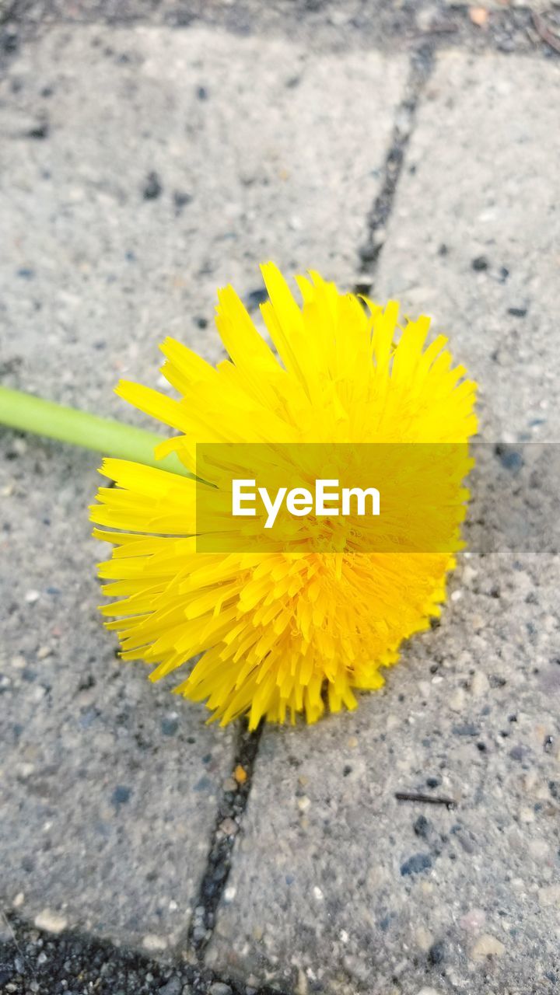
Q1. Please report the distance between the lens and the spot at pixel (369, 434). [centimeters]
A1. Around 12.8 centimeters.

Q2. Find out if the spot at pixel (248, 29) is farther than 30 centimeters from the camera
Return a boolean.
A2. False

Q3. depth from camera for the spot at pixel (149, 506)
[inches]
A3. Around 5.1 inches.

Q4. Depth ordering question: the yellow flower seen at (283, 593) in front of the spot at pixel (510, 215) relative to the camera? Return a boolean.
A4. True

